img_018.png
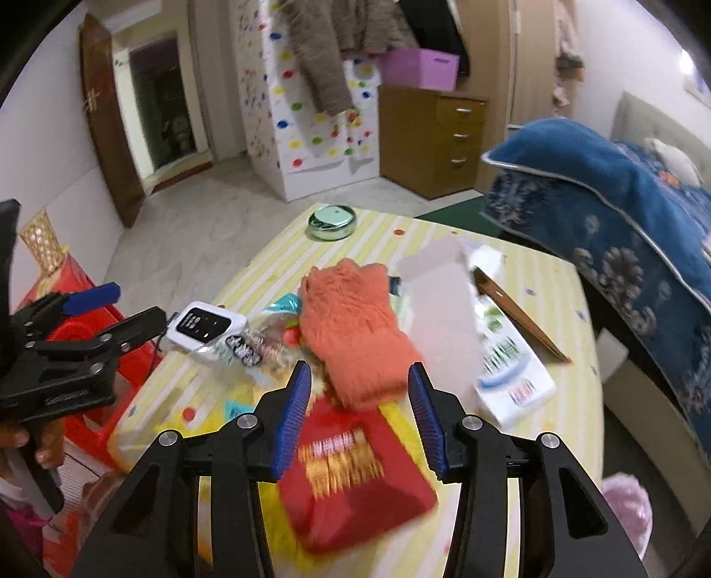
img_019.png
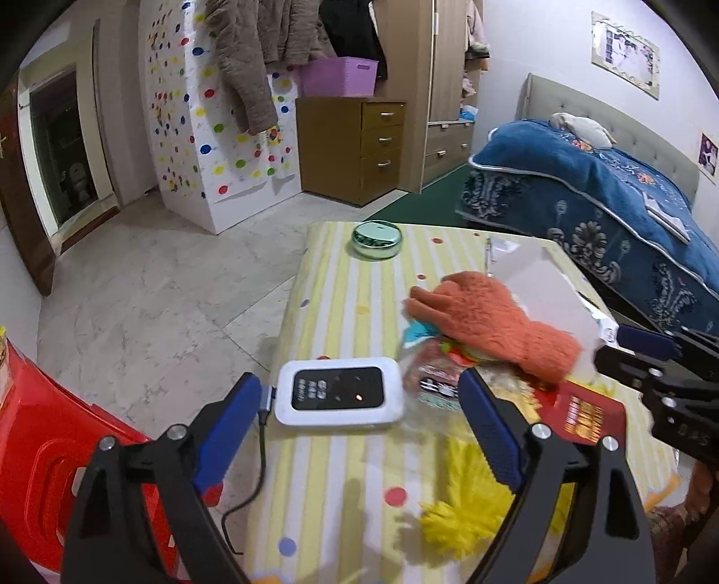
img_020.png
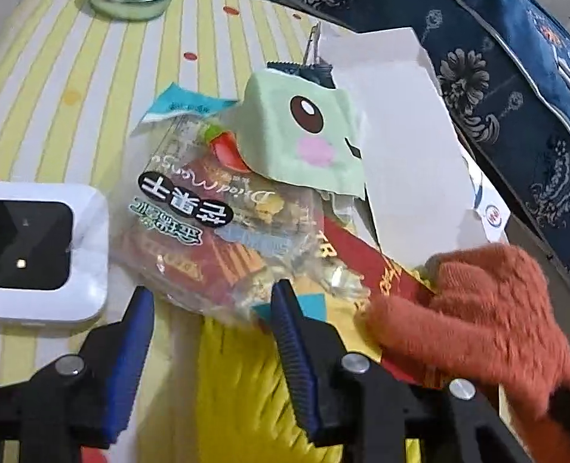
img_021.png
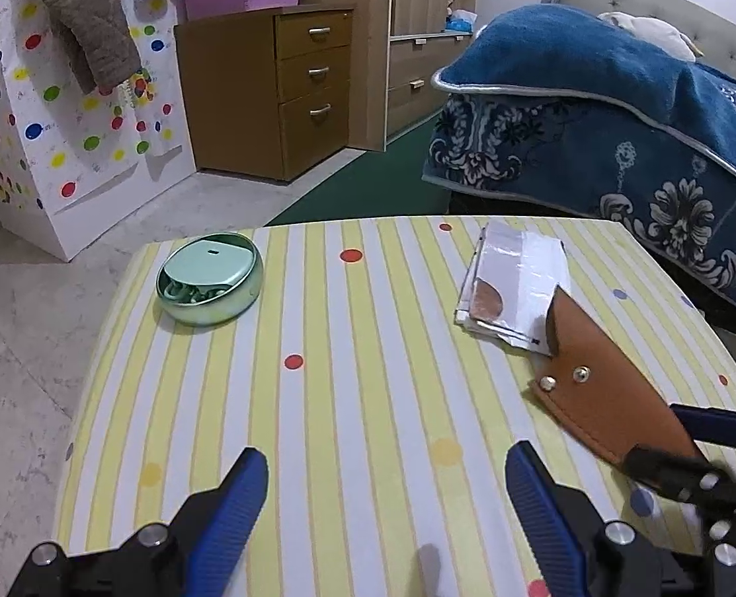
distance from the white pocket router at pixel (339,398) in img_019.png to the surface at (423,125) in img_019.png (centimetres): 157.1
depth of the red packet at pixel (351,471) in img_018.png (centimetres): 13.4
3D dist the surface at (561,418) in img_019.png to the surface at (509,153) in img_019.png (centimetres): 50.2
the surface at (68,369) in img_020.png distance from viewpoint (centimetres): 6.8
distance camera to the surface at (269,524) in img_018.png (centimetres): 11.9
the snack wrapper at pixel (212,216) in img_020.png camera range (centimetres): 14.7
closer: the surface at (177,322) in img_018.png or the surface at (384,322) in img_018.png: surface at (384,322) in img_018.png
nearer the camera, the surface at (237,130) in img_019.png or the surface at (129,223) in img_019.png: surface at (237,130) in img_019.png
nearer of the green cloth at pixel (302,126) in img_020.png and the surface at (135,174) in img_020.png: surface at (135,174) in img_020.png
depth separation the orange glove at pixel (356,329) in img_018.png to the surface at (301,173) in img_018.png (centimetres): 112.7
